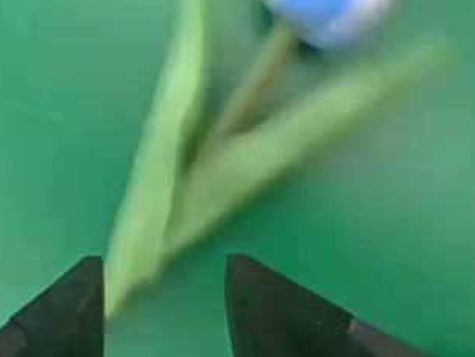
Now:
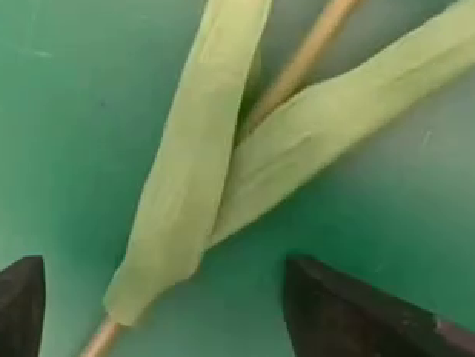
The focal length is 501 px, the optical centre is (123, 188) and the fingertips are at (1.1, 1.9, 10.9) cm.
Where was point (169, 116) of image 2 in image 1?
[136, 157]
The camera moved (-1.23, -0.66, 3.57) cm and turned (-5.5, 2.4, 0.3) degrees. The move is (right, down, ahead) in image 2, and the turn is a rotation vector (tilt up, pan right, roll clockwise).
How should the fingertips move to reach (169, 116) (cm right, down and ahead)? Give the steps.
Match in image 1: (136, 157)
Lens distortion: small
Without the rotation = (136, 157) rotated by (5.5, -2.4, -0.3) degrees = (115, 108)
Parallax in x = 115 − 169 = -54 px
Pixels from centre = 115 − 123 = -8 px
Depth = (focal length × move right − pixels from centre × move ahead) / parallax = (501 × (-1.23) − (-8) × 3.57) / (-54) = (-616.23 − (-28.56)) / (-54) = -587.67 / (-54) = 10.9 cm
Right of the camera = (x − centre x) × depth / focal length = (169 − 123) × 10.9 / 501 = 1.0 cm
Down from the camera = (y − centre y) × depth / focal length = (116 − 188) × 10.9 / 501 = -1.6 cm
From the fingertips = (right, down, depth) − fingertips = (1.0, -1.6, 10.9) − (1.1, 1.9, 10.9) = (-0.1, -3.5, 0.0) cm
If I closed now, would that point be between the fingertips? no
